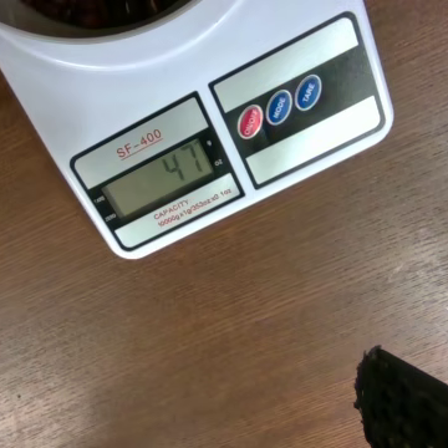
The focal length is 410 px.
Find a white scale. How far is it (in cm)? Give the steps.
Pixel: (193, 110)
Endpoints: (36, 129), (388, 129)
Size in the image = 388 − 36 = 352 px
Real size ≈ 16.5 cm
Depth = focal length × real size / size in the image = 410 × 16.5 / 352 = 19.2 cm
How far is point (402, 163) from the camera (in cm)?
21.0
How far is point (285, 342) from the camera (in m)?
0.24
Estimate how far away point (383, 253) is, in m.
0.22
